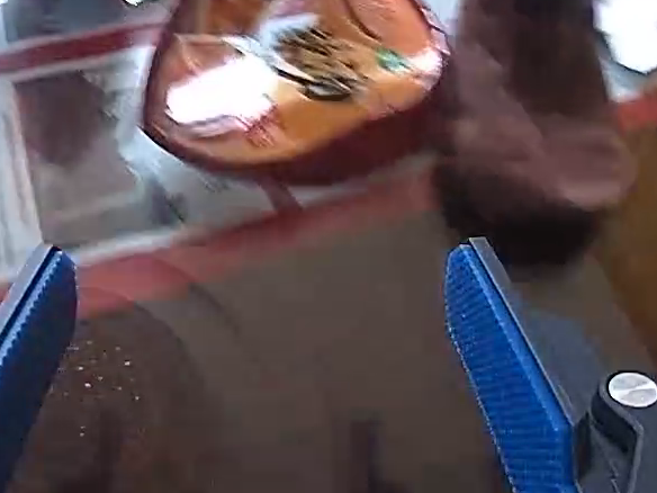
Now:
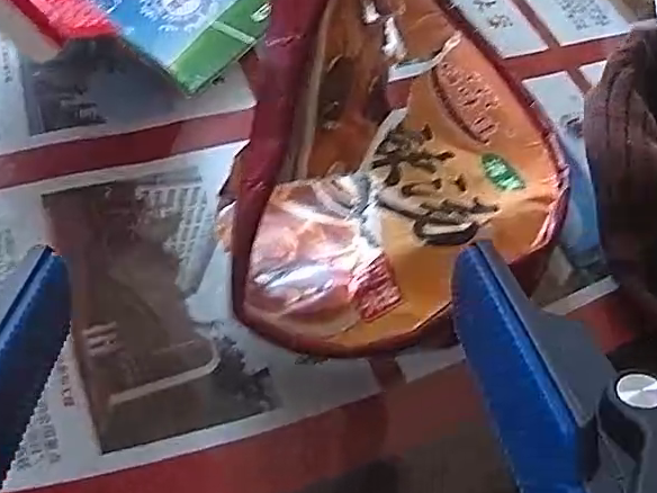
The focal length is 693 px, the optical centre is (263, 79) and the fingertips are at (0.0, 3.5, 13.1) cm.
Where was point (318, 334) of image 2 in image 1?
[213, 152]
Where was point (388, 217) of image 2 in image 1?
[283, 81]
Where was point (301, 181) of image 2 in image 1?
[198, 35]
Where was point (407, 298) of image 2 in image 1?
[292, 137]
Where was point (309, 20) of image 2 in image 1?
out of view
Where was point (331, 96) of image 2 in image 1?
out of view
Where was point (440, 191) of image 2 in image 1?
[332, 68]
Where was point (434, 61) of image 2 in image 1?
out of view
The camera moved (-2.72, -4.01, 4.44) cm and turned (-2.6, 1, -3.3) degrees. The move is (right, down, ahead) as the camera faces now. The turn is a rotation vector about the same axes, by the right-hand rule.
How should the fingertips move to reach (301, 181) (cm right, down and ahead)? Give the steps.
Match in image 1: (198, 35)
Lens distortion: small
Without the rotation = (198, 35) rotated by (2.6, -1, 3.3) degrees = (189, -1)
Shift in y = -1 - 181 = -182 px
Pixels from centre = -1 - 79 = -80 px
Depth = (focal length * move down - pixels from centre * move ahead) / shift = (693 * (-4.01) - (-80) * 4.44) / (-182) = (-2778.93 - (-355.2)) / (-182) = -2423.73 / (-182) = 13.3 cm
Right of the camera = (x - centre x) * depth / focal length = (301 - 263) * 13.3 / 693 = 0.7 cm
Down from the camera = (y - centre y) * depth / focal length = (181 - 79) * 13.3 / 693 = 2.0 cm
From the fingertips = (right, down, depth) - fingertips = (0.7, 2.0, 13.3) - (0.0, 3.5, 13.1) = (0.7, -1.5, 0.2) cm
Between the fingers? maybe
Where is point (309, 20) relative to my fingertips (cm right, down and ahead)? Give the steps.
Match in image 1: out of view, so can't triangulate
Estimated depth ≈ 12.7 cm
Right of the camera = (x - centre x) * depth / focal length = (309 - 263) * 12.7 / 693 = 0.8 cm
Down from the camera = (y - centre y) * depth / focal length = (20 - 79) * 12.7 / 693 = -1.1 cm
From the fingertips = (right, down, depth) - fingertips = (0.8, -1.1, 12.7) - (0.0, 3.5, 13.1) = (0.8, -4.6, -0.4) cm
Between the fingers? no
